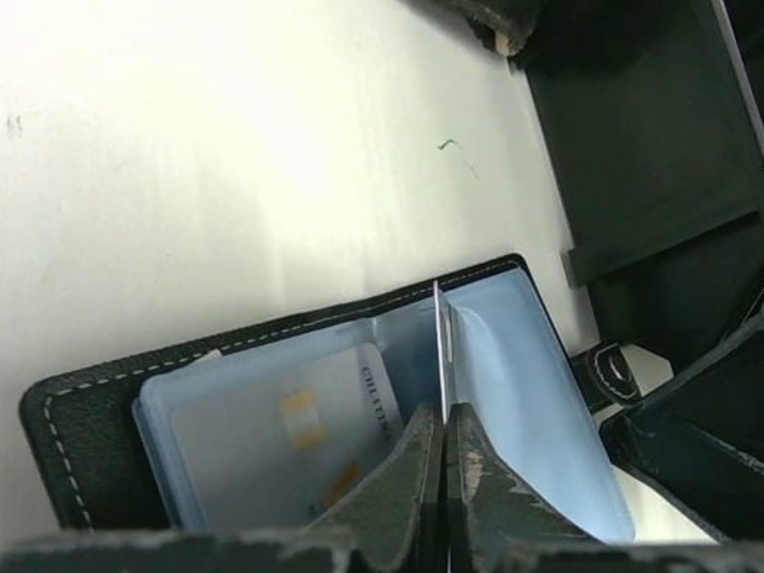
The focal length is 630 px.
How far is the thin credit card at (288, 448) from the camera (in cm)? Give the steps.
Real size: about 4.7 cm
Endpoints: (189, 480), (398, 414)
Size in the image = sqrt((398 - 189)^2 + (480 - 414)^2) = 219 px
Depth = focal length * real size / size in the image = 630 * 4.7 / 219 = 13.5 cm
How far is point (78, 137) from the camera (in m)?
0.14
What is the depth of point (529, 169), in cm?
24.0
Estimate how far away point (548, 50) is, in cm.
24.2
